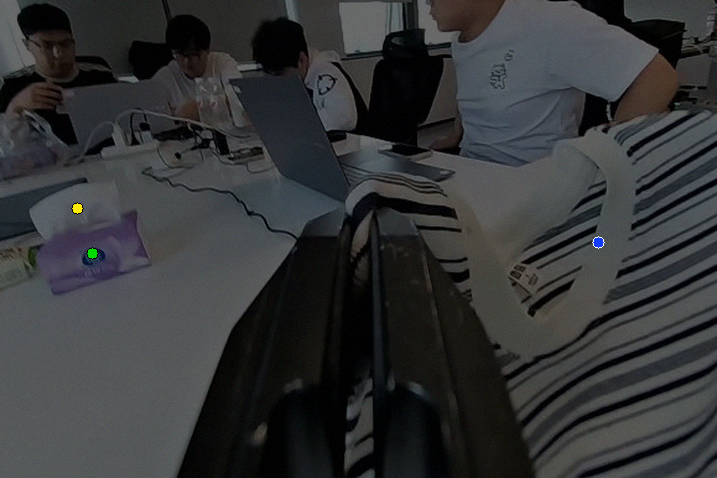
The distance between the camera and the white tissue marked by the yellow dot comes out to 50.7 centimeters.
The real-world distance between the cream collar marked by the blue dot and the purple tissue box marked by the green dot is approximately 55.8 centimeters.
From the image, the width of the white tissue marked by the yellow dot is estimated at 5.8 centimeters.
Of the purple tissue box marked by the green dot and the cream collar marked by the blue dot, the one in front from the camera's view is the cream collar.
